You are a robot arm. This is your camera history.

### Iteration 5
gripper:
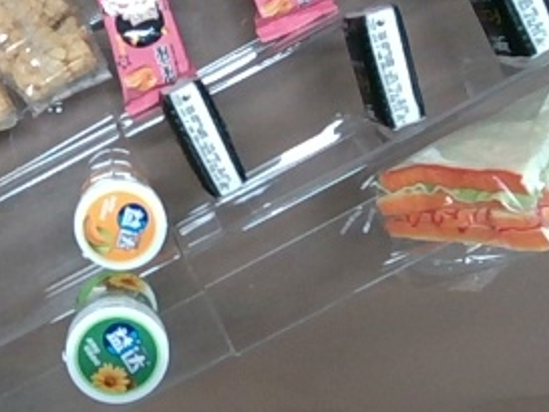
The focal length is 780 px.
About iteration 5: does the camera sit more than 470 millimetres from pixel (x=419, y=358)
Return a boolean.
True

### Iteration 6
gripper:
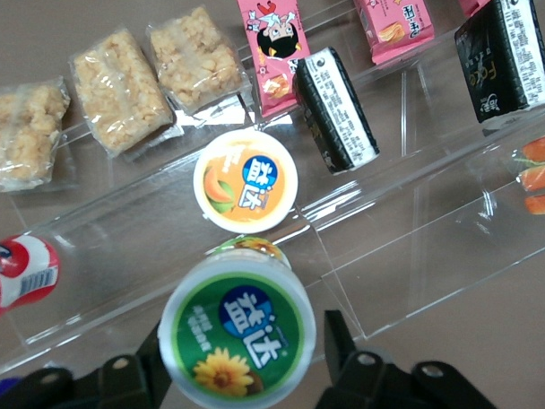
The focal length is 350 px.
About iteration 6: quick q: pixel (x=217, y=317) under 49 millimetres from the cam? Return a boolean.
False
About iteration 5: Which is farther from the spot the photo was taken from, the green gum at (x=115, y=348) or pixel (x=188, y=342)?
Pixel (x=188, y=342)

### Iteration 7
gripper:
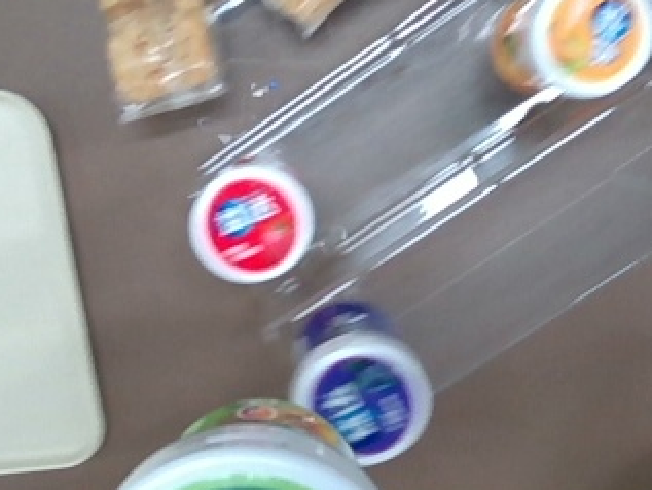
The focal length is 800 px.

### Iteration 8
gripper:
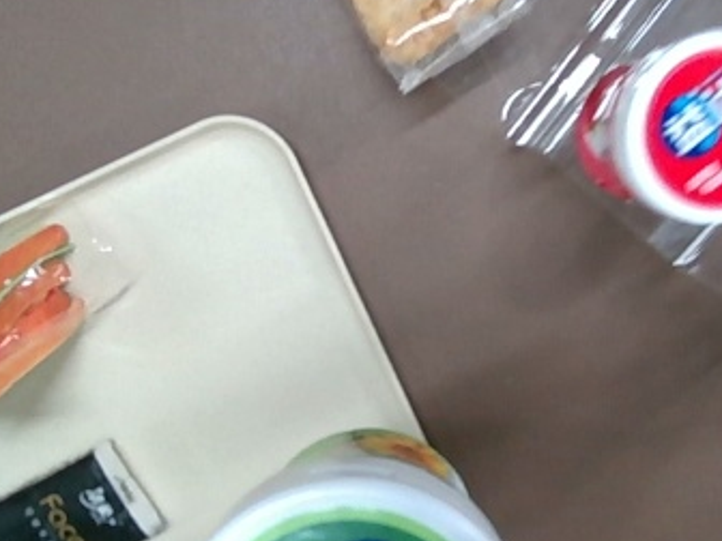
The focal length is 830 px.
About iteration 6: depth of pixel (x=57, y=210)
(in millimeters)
~345 millimetres
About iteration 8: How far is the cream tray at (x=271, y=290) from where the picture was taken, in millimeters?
~422 millimetres
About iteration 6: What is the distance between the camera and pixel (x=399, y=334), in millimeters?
~355 millimetres
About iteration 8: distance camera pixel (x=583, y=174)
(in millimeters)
~406 millimetres
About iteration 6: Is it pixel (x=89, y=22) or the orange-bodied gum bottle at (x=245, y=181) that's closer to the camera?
The orange-bodied gum bottle at (x=245, y=181)
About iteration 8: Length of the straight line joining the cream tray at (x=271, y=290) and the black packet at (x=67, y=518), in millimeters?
~154 millimetres
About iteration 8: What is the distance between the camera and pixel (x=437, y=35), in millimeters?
~346 millimetres
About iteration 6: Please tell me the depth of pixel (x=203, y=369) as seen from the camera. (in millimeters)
~122 millimetres
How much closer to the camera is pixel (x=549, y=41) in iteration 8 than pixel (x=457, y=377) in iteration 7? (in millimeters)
170 millimetres
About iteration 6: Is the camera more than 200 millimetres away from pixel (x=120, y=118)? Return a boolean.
True
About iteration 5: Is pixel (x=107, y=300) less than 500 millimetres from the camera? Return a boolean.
True
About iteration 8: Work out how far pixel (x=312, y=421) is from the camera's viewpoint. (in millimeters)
~430 millimetres
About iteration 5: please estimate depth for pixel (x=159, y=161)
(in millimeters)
~613 millimetres
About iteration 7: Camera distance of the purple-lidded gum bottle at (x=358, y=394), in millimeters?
~323 millimetres
